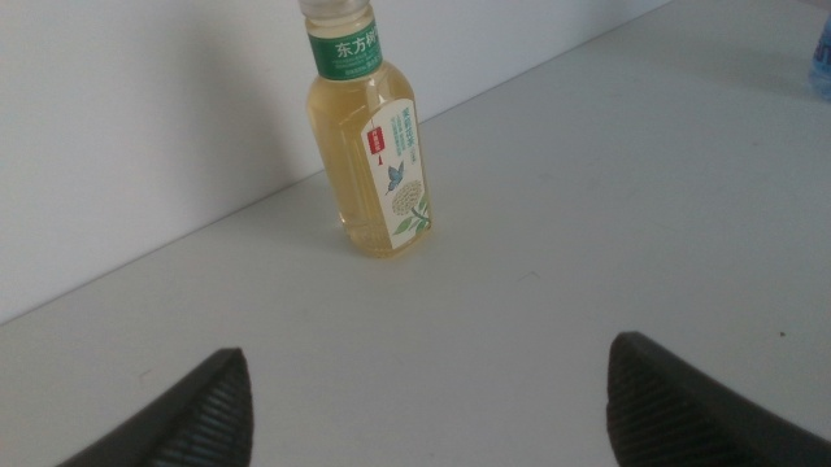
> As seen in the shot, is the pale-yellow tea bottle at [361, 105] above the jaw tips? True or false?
True.
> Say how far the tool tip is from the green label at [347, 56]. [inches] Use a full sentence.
Right now, the green label at [347, 56] is 10.3 inches from the gripper tips.
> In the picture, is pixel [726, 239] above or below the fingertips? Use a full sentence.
Pixel [726, 239] appears above the fingertips in the picture.
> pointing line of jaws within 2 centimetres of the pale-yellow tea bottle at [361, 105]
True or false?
False.
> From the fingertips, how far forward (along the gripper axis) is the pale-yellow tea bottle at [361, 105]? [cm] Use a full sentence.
The forward distance from the fingertips along the tool axis to the pale-yellow tea bottle at [361, 105] is 25.7 centimetres.
